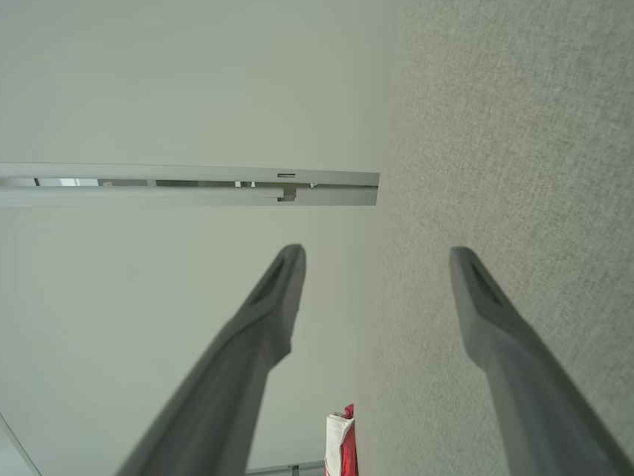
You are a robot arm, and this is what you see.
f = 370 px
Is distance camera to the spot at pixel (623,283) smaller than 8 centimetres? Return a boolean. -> False
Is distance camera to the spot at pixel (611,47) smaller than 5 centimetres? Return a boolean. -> False
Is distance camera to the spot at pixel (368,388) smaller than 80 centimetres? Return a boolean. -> True
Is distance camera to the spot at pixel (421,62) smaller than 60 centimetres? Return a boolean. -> True
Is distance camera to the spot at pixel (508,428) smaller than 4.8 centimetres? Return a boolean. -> False
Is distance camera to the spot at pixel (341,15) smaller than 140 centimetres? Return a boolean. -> True
